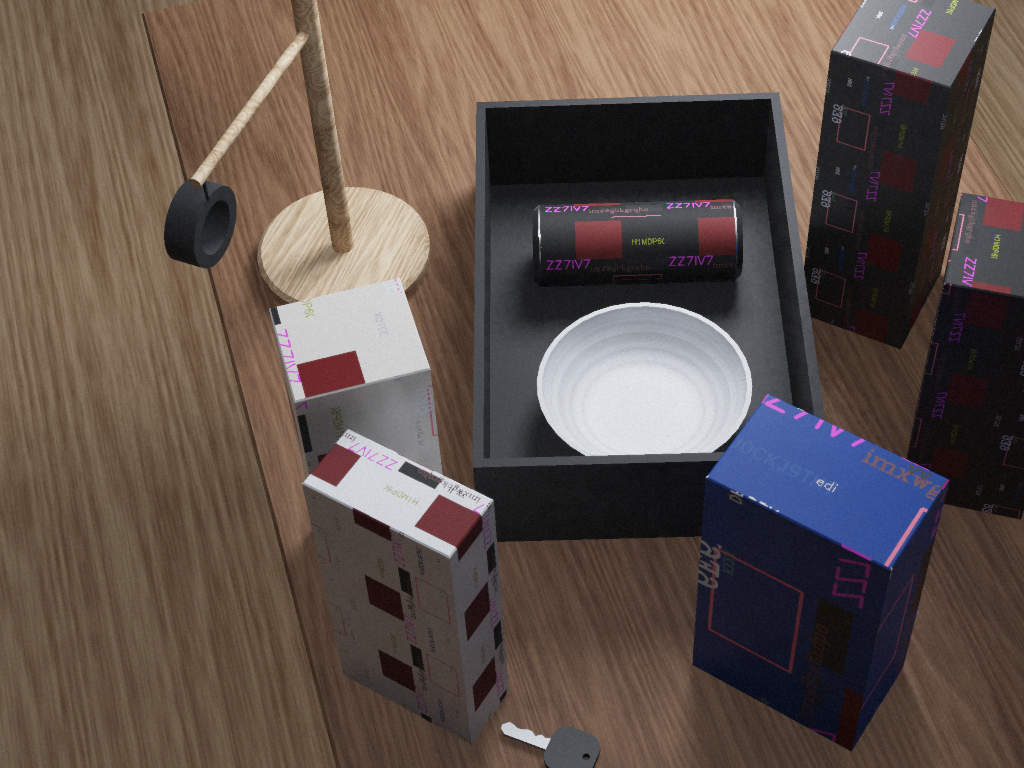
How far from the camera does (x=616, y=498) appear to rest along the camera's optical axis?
1.065 meters

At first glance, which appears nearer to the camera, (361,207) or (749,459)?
(749,459)

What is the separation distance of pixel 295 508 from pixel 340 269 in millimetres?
183

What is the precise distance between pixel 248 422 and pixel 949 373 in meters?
0.433

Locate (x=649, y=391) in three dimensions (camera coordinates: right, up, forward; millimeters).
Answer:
(86, -5, 1157)

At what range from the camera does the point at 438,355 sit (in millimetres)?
1191

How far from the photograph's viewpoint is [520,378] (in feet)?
3.846

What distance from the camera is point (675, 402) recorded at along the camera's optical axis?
1150 millimetres

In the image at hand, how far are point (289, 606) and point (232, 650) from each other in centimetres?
7.3

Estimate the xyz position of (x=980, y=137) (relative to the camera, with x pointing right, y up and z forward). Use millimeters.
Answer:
(569, 299, 2252)

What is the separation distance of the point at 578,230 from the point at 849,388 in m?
0.198

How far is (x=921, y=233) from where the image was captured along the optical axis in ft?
3.594

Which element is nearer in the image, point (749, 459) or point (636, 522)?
point (749, 459)

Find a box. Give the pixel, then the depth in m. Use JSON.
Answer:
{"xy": [892, 160], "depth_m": 1.065}

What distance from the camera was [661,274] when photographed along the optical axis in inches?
46.83

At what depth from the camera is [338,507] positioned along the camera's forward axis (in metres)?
0.898

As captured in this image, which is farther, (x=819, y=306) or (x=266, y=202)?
(x=266, y=202)

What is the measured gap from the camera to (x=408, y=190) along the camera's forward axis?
1.285 m
